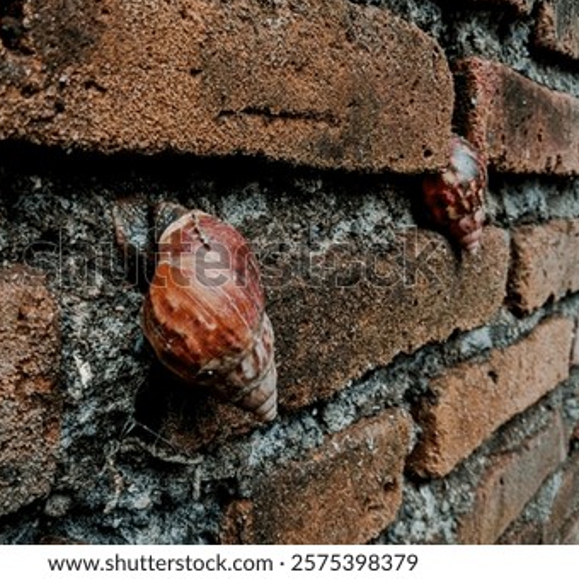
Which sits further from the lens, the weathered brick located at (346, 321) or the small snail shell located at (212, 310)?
the weathered brick
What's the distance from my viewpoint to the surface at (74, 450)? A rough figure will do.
32 centimeters
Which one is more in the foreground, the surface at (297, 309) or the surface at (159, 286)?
the surface at (159, 286)
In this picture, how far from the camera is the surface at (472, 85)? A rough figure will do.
46 centimeters
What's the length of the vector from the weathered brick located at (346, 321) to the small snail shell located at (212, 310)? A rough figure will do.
10 centimeters
